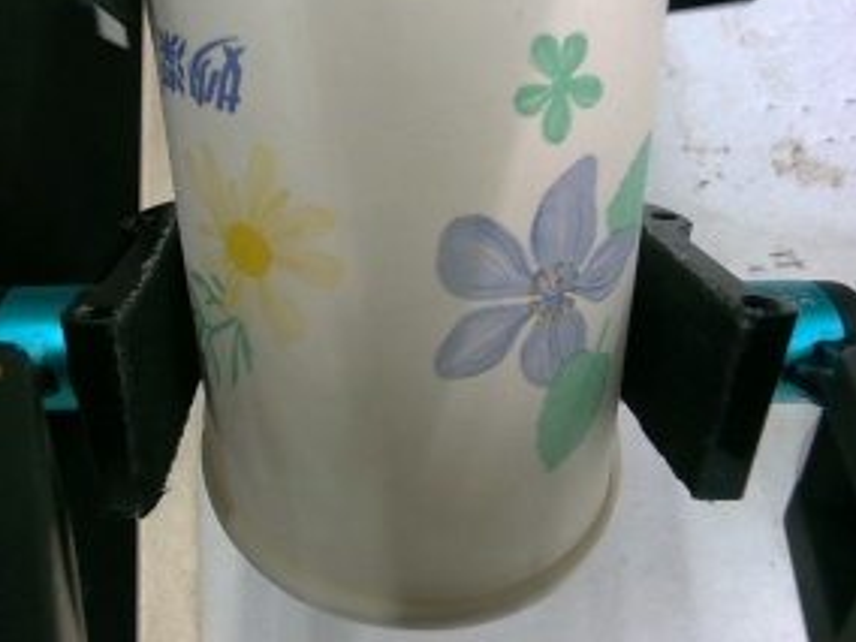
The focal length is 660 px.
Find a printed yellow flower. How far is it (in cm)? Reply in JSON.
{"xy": [263, 230], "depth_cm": 7.3}
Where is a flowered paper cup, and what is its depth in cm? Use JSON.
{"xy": [411, 61], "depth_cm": 6.2}
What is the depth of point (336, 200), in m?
0.069
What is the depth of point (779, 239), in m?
0.183
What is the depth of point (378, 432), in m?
0.079
